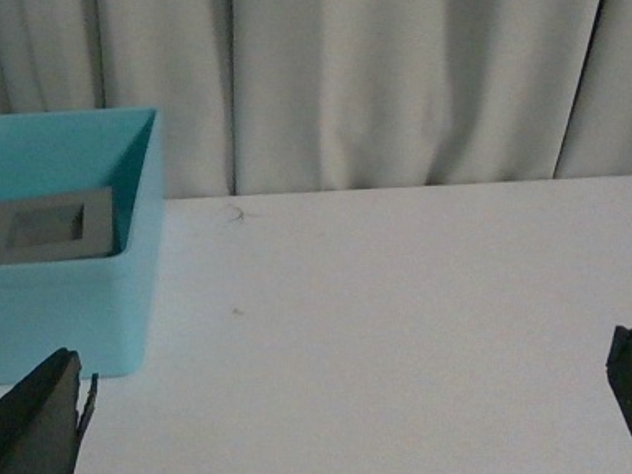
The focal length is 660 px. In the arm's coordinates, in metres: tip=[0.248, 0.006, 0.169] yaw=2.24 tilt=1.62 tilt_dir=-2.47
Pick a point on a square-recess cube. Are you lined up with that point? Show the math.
Square-recess cube: pixel (69, 224)
Going straight down, the gripper lands: below the image
Error right in the image ≈ -0.153 m
Error up in the image ≈ 0.329 m
Image right, in the arm's axes = (cos(yaw), sin(yaw)) = (cos(2.24), sin(2.24)) = (-0.620, 0.784)
Image up, in the arm's axes = (-sin(yaw), cos(yaw)) = (-0.784, -0.620)
Move = error right × image right + error up × image up = -0.153 × (-0.620, 0.784) + 0.329 × (-0.784, -0.620) = (-0.163, -0.324) m
Target = tip + move = (0.248, 0.006) + (-0.163, -0.324) = (0.085, -0.318) m
Distance to move = √((-0.163)² + (-0.324)²) = 0.363 m
Lined up (within 0.02 m)? 0.363 ≥ 0.02, so no
